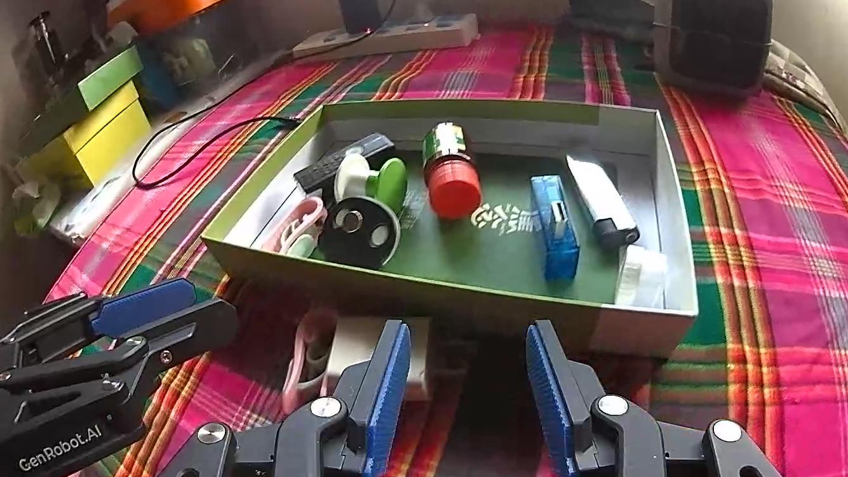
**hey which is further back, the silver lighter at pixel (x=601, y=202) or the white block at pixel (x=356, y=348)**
silver lighter

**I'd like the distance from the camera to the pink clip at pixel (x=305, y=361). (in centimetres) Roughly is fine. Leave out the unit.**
15

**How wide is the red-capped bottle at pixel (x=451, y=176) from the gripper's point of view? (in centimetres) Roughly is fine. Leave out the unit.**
3

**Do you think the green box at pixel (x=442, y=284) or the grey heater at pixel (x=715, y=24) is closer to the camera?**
green box

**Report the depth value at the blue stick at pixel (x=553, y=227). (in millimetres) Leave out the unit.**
168

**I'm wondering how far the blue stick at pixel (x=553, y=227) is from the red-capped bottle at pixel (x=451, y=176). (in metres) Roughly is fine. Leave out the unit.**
0.06

